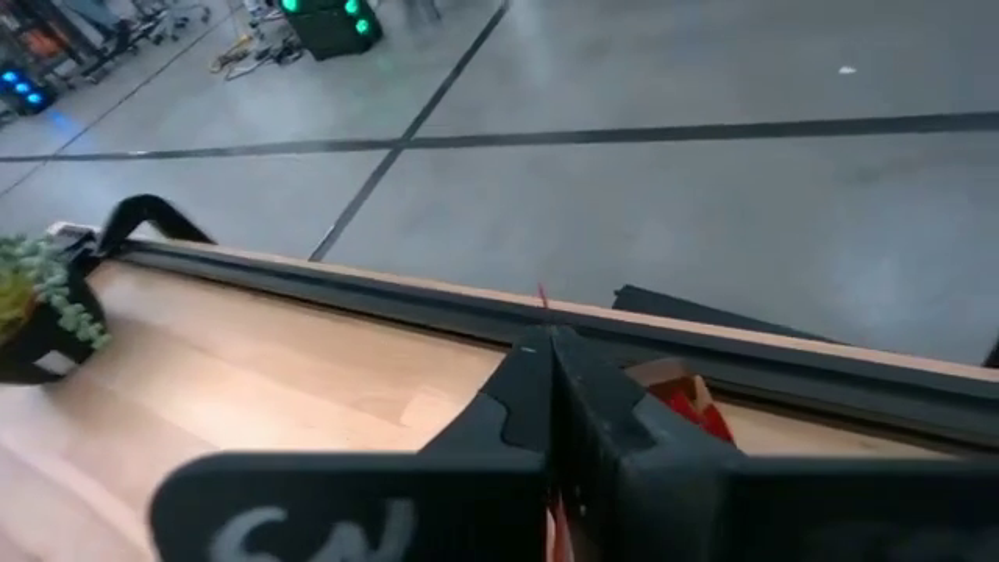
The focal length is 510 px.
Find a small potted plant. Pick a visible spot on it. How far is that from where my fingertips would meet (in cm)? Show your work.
Where the fingertips would meet: pixel (546, 366), depth ≈ 10.9 cm
Small potted plant: pixel (53, 328), depth ≈ 37.0 cm
Forward = object depth − fingertip depth = 37.0 − 10.9 = 26.1 cm
Right of the fingertips ≈ -33.7 cm
Down from the fingertips ≈ 1.7 cm
Total distance = √(forward² + right² + down²) = √(26.1² + (-33.7)² + 1.7²) = 42.7 cm
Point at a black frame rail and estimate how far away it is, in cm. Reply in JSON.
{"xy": [927, 406], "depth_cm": 16.6}
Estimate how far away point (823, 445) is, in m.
0.187
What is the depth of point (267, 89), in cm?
359.1
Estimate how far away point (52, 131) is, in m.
4.650
